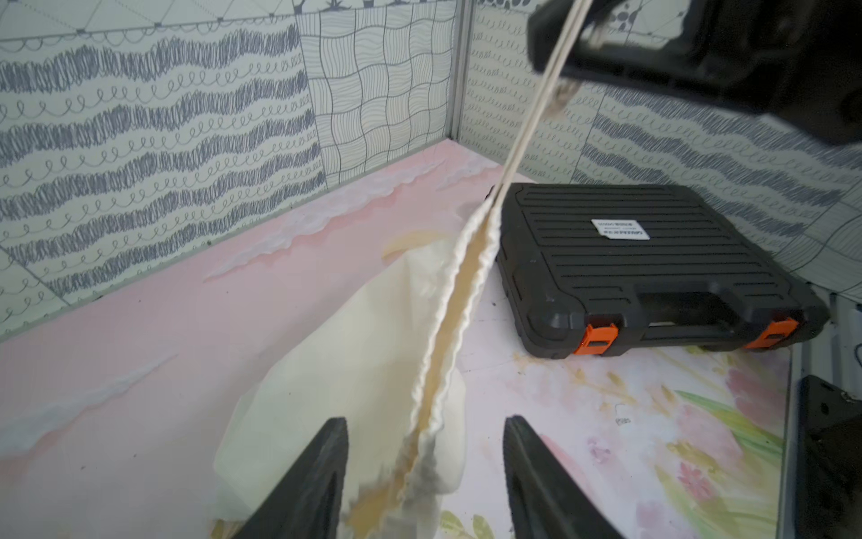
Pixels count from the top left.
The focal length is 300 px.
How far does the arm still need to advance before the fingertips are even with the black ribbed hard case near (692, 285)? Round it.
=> Approx. 26cm
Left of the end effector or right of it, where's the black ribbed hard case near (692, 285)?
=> Right
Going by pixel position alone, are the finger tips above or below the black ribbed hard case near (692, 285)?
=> Below
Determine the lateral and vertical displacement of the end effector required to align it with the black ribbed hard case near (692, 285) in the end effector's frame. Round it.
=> 33cm right, 11cm down
